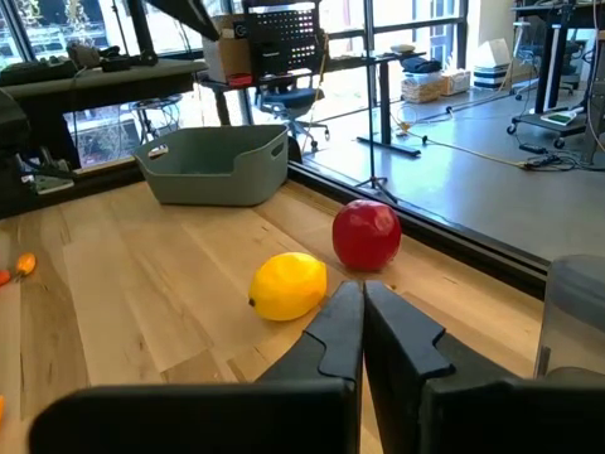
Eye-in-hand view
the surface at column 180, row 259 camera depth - 0.454 metres.
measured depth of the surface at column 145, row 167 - 0.567 metres.
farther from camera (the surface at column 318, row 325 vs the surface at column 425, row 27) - The surface at column 425, row 27.
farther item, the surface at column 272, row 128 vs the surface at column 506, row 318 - The surface at column 272, row 128.
